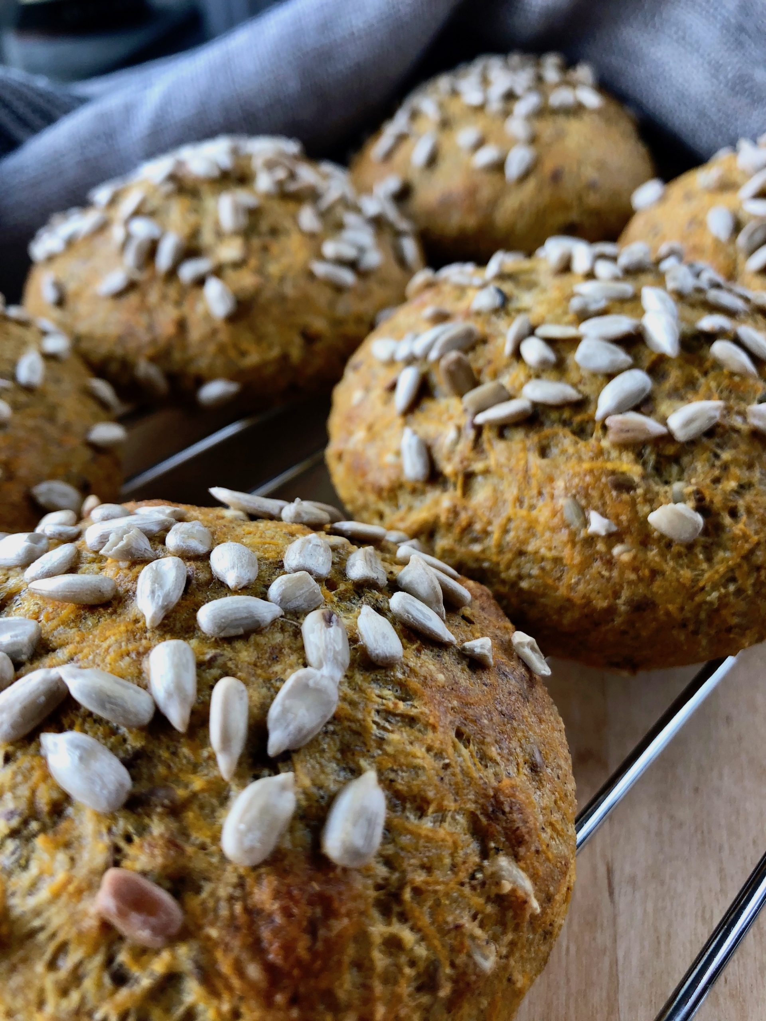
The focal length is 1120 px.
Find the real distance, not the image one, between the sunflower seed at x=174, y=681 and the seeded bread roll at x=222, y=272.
11.7 centimeters
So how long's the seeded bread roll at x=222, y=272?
8.1 centimeters
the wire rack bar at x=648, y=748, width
0.3 centimeters
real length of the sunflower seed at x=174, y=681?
1.1 centimeters
